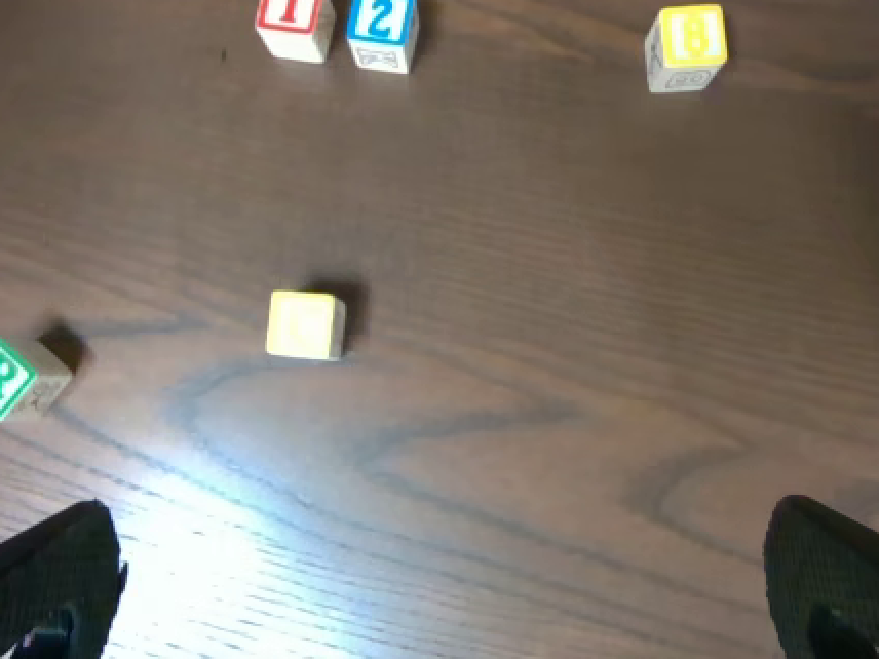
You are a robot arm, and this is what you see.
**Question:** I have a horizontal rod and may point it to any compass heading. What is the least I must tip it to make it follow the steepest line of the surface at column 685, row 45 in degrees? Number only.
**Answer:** 7

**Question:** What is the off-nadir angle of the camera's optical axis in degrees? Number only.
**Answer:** 6

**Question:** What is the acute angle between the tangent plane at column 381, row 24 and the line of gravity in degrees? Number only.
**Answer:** 88

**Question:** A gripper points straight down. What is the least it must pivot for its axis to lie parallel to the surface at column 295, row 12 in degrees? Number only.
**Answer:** 88

